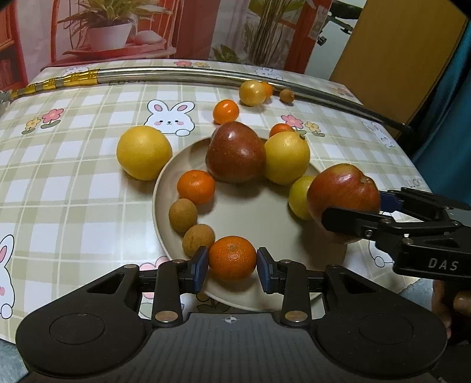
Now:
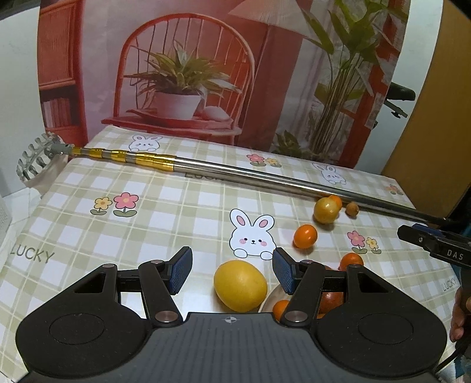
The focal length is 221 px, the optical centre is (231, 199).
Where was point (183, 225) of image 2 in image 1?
[100, 120]
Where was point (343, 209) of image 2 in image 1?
[277, 97]
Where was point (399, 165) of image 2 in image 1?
[346, 72]
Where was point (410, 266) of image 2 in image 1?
[363, 154]
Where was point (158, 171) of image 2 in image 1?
[84, 87]
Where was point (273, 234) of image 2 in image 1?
[192, 115]
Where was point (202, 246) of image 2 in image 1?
[116, 132]
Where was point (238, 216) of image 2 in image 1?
[156, 105]
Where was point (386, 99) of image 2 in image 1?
[332, 14]
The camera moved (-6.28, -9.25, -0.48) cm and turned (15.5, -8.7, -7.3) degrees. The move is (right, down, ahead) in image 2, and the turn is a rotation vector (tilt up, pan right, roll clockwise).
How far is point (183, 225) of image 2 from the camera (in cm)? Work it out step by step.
Match in image 1: (100, 120)
Lens distortion: too large to triangulate
Depth ≈ 30.9 cm
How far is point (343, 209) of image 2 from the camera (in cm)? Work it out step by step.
Match in image 1: (277, 97)
Lens distortion: too large to triangulate
Depth ≈ 40.9 cm
